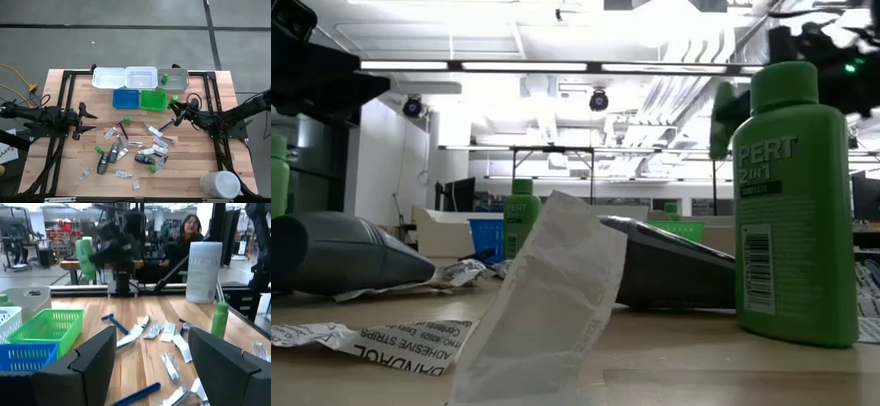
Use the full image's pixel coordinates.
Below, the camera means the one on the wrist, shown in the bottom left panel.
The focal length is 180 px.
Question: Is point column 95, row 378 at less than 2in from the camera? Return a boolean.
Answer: false

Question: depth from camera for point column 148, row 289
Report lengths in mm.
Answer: 760mm from the camera.

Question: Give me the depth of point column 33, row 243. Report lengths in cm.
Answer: Its depth is about 437.7cm.

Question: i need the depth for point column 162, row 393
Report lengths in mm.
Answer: Point column 162, row 393 sits about 296mm away.

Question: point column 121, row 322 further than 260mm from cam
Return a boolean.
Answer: true

